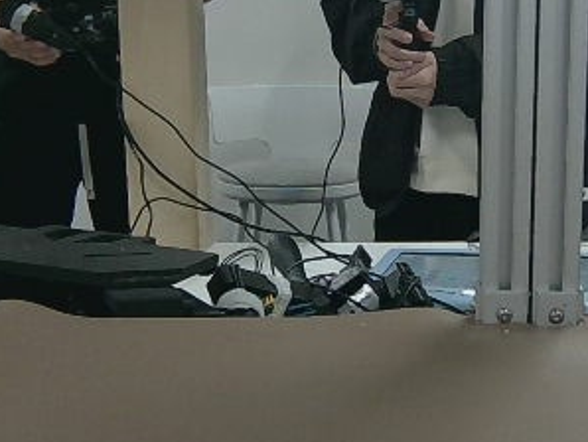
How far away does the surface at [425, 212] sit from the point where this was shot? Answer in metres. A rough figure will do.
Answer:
1.50 metres
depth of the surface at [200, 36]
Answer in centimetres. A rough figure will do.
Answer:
124 centimetres
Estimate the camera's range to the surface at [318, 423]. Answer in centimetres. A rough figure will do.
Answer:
46 centimetres
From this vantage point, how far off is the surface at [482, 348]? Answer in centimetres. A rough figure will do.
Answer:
55 centimetres
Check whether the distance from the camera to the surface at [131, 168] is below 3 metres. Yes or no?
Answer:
Yes
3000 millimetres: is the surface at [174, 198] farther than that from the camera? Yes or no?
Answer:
No
